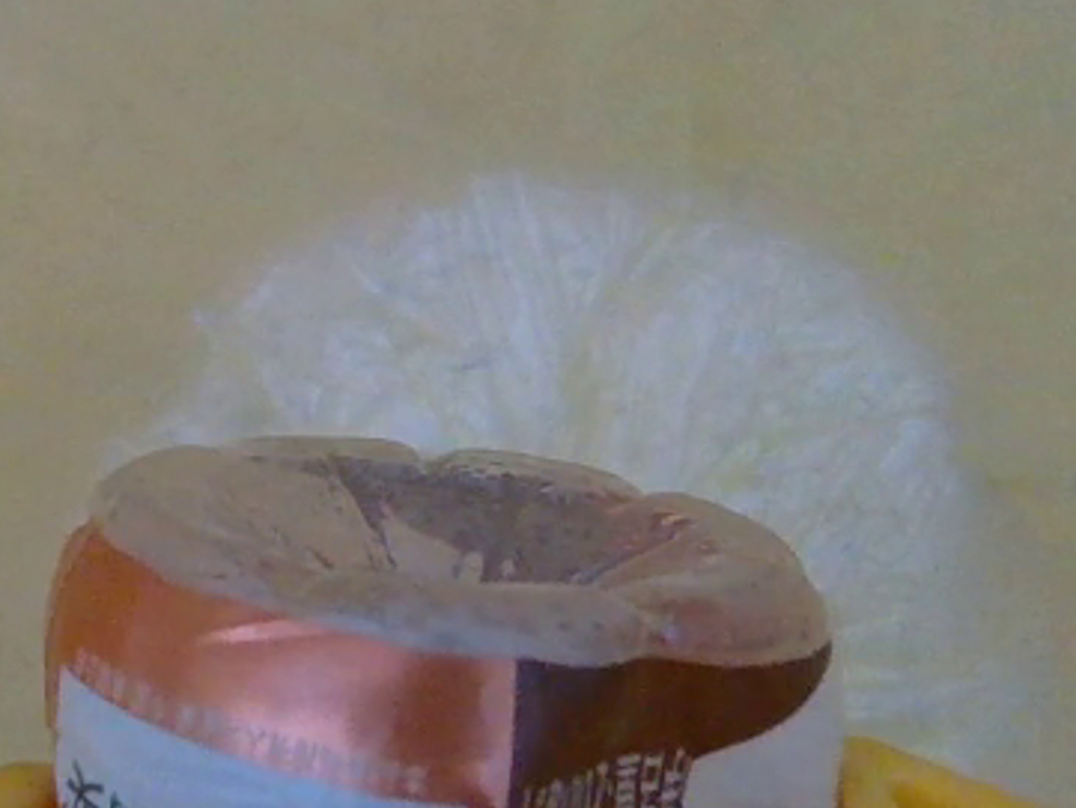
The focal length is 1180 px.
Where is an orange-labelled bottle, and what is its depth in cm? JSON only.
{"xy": [439, 791], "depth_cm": 6.1}
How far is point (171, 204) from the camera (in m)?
0.268
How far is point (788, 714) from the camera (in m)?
0.072
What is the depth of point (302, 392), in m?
0.265
